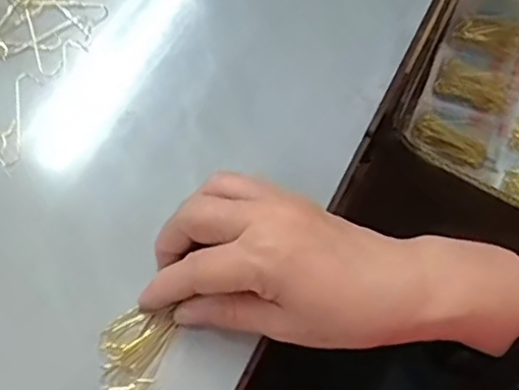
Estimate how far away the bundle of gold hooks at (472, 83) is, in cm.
66.6
